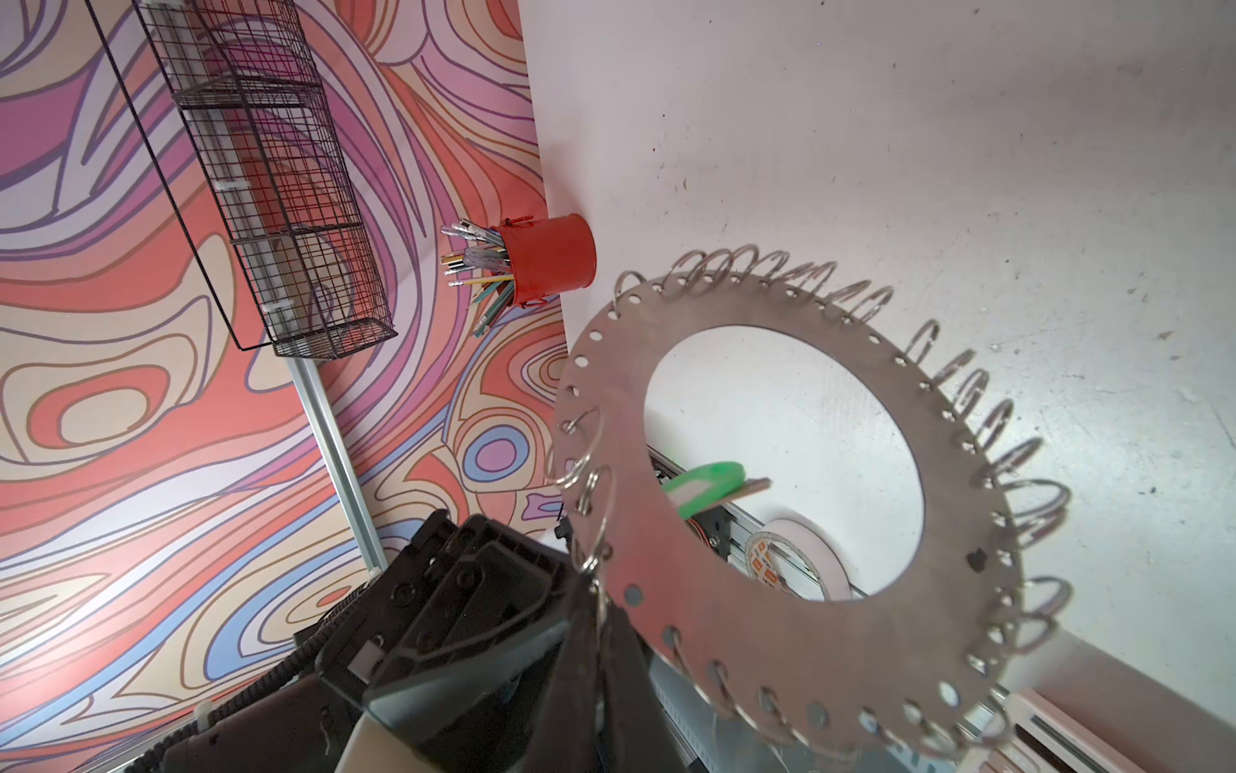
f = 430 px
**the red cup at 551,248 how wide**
Approx. 0.112 m

